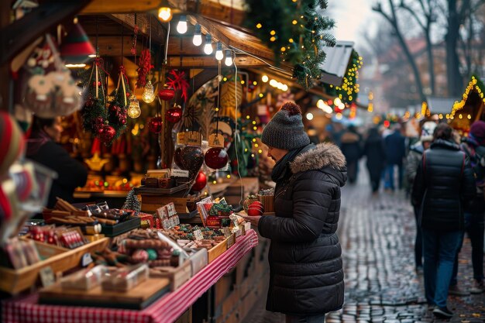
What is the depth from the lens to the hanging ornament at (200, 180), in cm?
803.9
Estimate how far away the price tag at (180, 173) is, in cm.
743.4
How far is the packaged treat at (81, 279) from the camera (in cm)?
397.7
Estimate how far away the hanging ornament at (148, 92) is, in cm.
736.7
